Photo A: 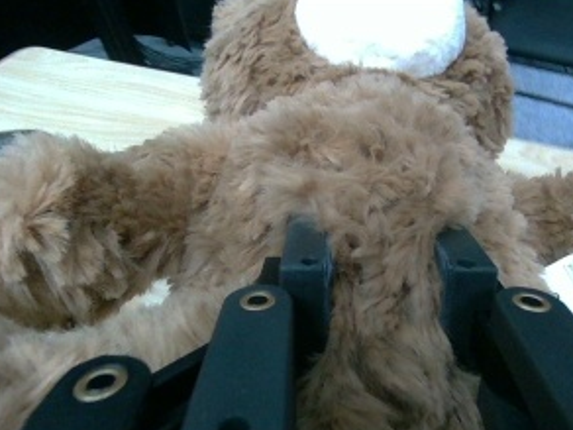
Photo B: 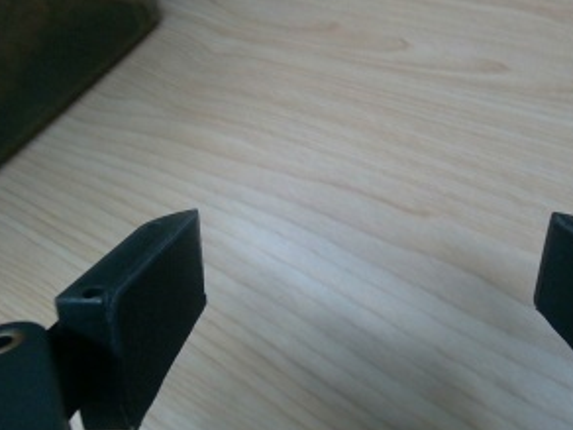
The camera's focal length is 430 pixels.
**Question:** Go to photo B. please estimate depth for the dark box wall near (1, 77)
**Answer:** It's roughly 18.9cm from the lens.

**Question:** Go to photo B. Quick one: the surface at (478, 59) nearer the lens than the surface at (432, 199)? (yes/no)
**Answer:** no

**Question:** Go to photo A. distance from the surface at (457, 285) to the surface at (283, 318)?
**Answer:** They're about 3.2cm apart.

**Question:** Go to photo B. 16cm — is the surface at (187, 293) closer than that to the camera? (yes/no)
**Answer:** yes

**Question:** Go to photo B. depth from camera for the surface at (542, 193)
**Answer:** The surface at (542, 193) sits about 15.0cm away.

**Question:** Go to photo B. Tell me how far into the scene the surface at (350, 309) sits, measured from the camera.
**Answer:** It's 13.8cm away.

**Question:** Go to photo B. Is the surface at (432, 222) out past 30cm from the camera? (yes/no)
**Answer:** no

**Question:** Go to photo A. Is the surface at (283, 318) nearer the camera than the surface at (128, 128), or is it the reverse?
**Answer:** The surface at (283, 318) is in front.

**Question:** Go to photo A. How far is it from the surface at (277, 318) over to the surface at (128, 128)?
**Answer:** Estimated: 47.6cm.

